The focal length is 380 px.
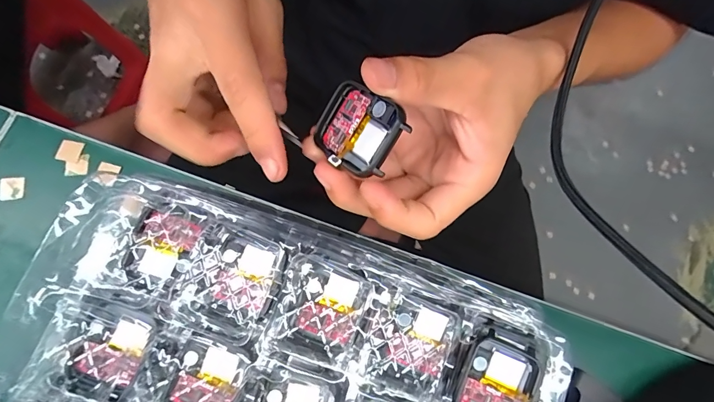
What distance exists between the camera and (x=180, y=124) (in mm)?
176

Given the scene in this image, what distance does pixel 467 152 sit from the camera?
0.20 meters

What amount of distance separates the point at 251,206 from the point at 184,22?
0.347 ft

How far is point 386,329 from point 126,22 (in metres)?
1.32

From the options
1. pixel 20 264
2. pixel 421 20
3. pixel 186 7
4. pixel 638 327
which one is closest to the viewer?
pixel 186 7

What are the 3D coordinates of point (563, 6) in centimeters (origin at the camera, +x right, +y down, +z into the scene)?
(18.4, -17.4, 34.3)

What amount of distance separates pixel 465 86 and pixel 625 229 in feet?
3.51

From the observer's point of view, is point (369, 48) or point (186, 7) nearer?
point (186, 7)

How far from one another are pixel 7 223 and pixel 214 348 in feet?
0.59

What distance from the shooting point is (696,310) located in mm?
155

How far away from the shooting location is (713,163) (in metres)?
1.08

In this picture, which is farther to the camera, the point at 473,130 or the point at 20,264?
the point at 20,264

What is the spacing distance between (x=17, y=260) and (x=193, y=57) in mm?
194

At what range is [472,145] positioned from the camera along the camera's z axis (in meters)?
0.20

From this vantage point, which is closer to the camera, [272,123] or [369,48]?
[272,123]

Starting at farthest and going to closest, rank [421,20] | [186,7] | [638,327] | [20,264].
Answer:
[638,327], [421,20], [20,264], [186,7]

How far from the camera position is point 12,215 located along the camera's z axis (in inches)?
10.23

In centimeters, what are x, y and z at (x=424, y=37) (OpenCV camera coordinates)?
(6.8, -16.6, 39.0)

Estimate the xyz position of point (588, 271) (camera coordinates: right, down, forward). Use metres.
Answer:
(0.593, 0.181, 0.986)

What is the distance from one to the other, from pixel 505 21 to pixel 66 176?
391mm

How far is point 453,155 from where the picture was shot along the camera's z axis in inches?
8.06

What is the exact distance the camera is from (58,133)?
0.906 ft

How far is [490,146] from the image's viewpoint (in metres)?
0.20
